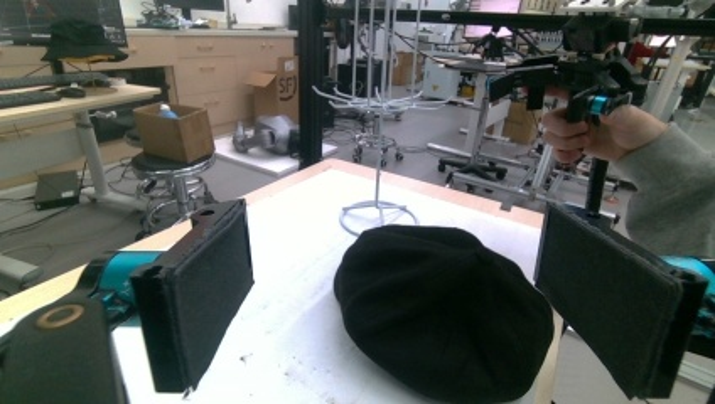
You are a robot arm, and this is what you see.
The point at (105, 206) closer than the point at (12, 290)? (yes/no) No.
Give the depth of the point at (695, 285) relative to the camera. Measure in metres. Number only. 0.06
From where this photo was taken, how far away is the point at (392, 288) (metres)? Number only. 0.36
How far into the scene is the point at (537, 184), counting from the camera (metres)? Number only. 2.37
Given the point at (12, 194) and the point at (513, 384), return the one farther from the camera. point at (12, 194)
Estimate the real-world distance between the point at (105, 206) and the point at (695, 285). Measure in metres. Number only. 2.42
